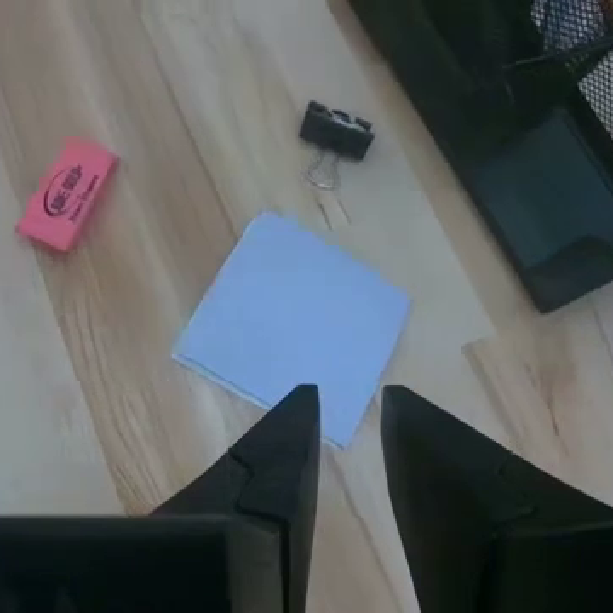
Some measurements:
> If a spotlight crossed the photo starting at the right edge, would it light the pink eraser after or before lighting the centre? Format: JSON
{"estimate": "after"}
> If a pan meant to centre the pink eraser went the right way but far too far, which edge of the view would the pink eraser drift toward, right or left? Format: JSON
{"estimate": "right"}
